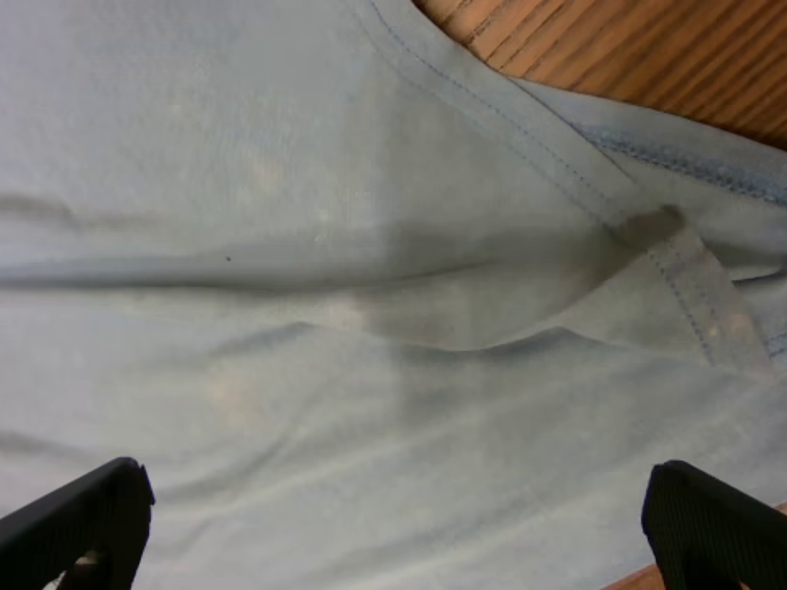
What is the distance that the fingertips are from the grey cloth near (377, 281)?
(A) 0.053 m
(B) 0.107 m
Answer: (B) 0.107 m
